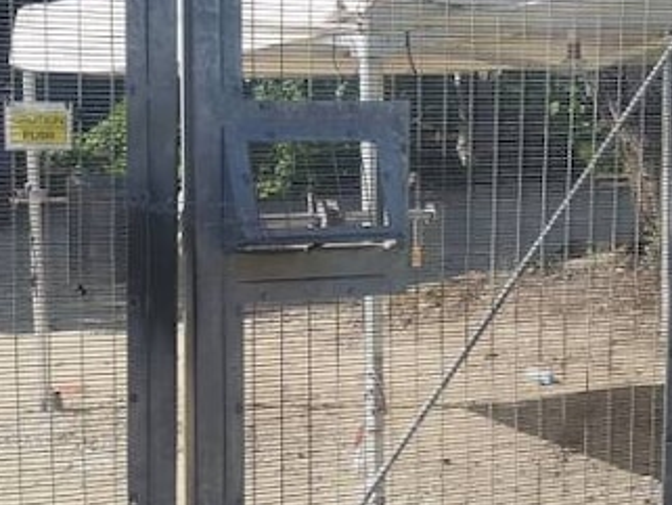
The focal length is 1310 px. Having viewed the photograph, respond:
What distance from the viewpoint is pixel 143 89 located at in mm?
3181

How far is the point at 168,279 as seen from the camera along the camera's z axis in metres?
3.28

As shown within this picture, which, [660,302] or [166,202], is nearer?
[166,202]

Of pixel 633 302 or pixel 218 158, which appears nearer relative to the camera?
pixel 218 158

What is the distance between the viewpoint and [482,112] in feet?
11.7

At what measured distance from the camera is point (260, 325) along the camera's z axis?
339cm

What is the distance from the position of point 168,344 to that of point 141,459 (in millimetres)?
297

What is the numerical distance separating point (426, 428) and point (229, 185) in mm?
1014

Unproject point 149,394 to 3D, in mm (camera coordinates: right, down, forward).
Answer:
(-469, 358, 3284)

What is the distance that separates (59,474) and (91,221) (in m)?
0.64

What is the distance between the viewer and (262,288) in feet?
11.0

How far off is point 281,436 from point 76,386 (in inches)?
23.5

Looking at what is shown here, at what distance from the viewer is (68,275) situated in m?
3.22

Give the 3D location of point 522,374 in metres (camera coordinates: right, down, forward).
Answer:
(0.54, 0.35, 3.83)

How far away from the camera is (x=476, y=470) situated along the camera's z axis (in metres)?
3.86

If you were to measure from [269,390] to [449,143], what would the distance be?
82 centimetres

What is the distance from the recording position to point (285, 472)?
3567 millimetres

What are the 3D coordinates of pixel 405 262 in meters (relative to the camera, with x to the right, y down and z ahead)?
(0.18, 0.03, 3.47)

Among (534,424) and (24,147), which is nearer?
(24,147)

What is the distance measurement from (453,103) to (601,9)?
541 millimetres

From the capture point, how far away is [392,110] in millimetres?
3381
